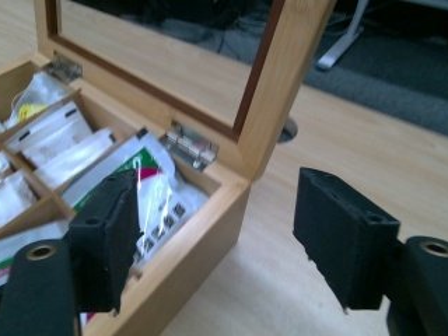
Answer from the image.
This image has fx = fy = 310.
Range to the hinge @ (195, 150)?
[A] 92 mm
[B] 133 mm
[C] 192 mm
[C]
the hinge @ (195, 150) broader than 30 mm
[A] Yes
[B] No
[B]
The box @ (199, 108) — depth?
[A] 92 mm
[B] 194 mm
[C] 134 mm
[B]
